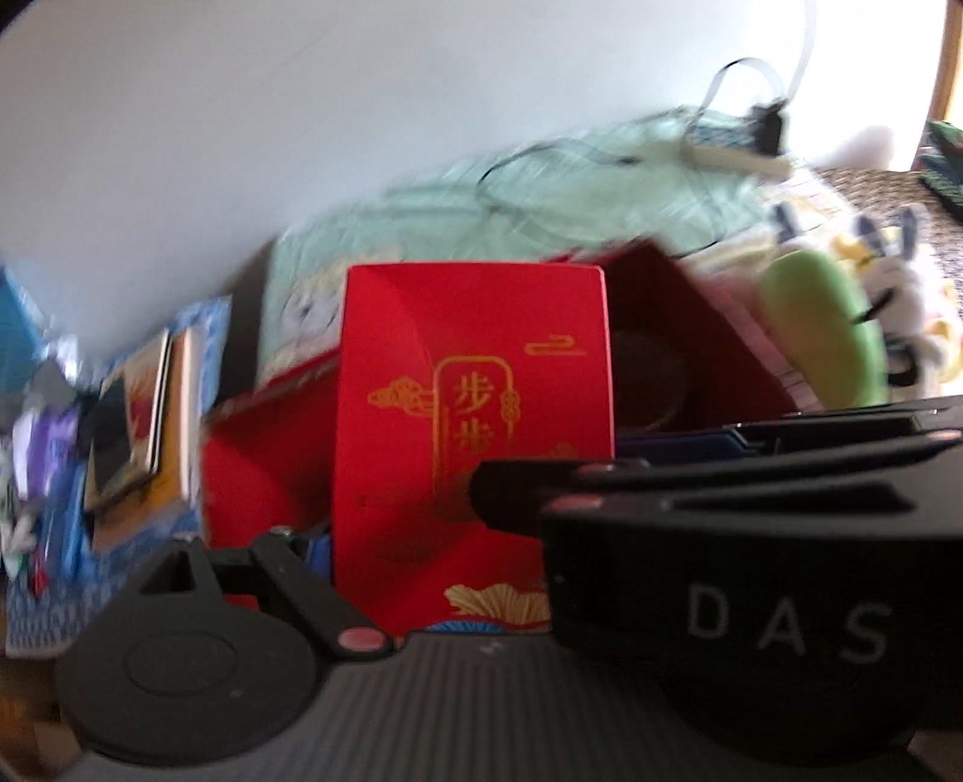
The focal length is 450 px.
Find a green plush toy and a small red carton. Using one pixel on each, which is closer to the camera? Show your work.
Green plush toy: at (814, 308), depth: about 24.8 cm
Small red carton: at (466, 365), depth: about 11.8 cm
Depths: 11.8 < 24.8
Answer: small red carton
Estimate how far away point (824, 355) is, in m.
0.249
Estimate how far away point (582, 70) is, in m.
0.471
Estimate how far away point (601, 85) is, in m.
0.489
